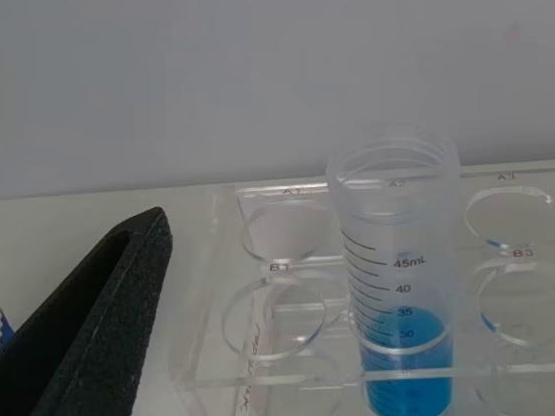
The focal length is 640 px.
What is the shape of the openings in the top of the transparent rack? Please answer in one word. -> Circular
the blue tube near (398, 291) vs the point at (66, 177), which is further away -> point at (66, 177)
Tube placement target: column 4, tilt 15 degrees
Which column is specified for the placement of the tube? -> The specified column is 4.
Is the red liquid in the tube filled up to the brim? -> The liquid is blue, not red, and does not reach the brim.
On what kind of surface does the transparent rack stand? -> The rack stands on a plain white surface.
